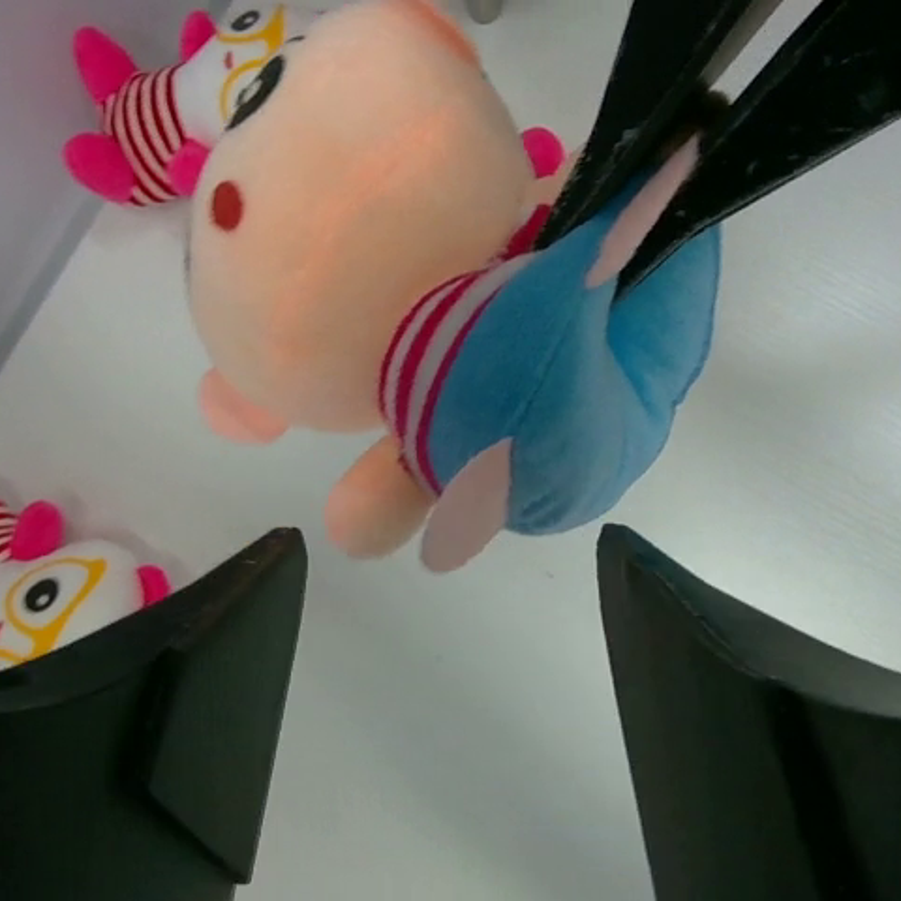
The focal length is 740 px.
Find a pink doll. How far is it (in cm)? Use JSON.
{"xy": [368, 177], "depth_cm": 16.3}
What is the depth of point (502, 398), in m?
0.141
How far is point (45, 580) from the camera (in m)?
0.439
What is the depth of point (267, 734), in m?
0.121
